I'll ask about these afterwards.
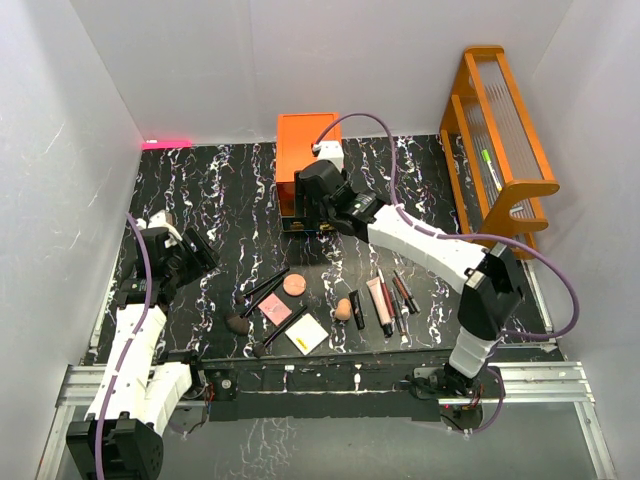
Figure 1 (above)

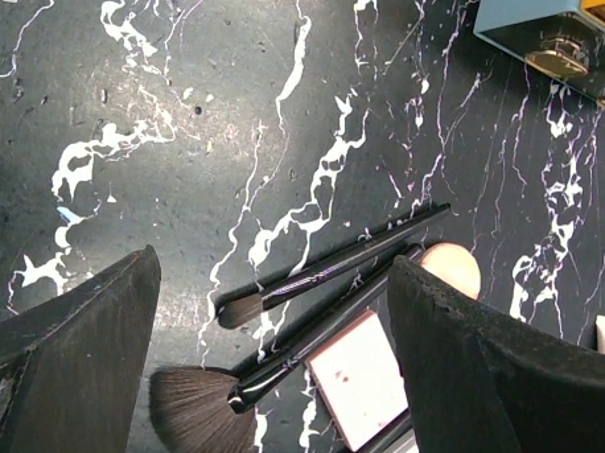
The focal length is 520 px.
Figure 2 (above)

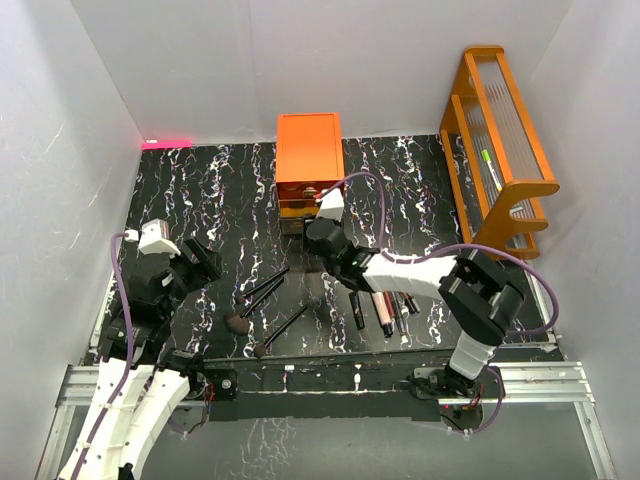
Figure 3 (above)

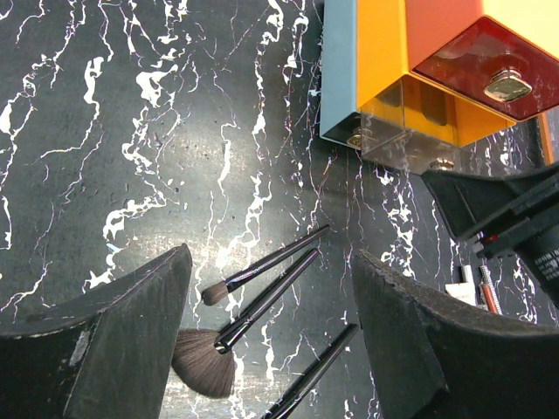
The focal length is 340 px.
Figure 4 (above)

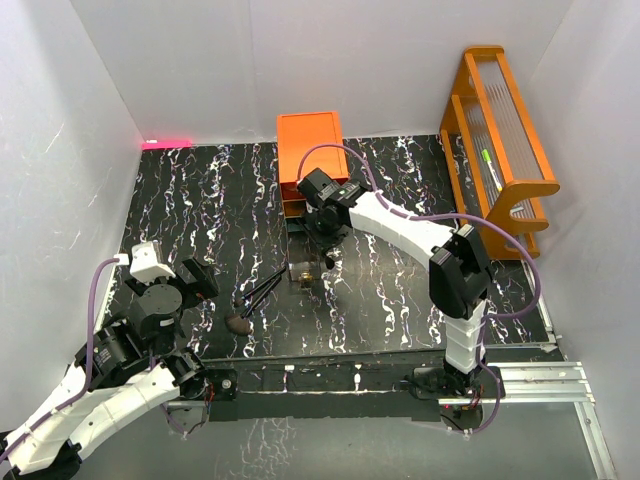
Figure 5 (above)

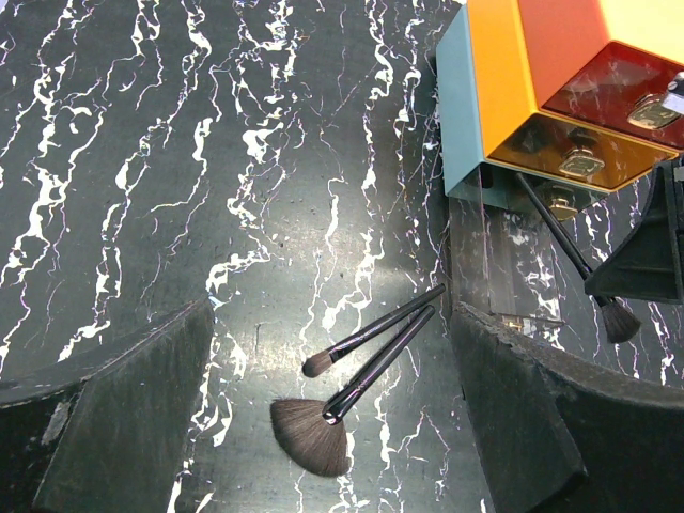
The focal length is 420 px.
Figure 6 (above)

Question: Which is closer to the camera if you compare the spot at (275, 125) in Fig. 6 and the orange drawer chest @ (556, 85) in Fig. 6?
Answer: orange drawer chest @ (556, 85) in Fig. 6

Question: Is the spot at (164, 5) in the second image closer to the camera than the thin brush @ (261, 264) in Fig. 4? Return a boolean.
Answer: true

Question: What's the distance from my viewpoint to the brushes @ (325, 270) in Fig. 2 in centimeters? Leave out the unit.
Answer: 30.0

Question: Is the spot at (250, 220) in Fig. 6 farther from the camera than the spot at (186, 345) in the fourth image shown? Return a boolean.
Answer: true

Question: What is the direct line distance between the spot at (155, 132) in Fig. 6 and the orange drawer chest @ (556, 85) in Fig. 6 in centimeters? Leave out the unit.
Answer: 35.5

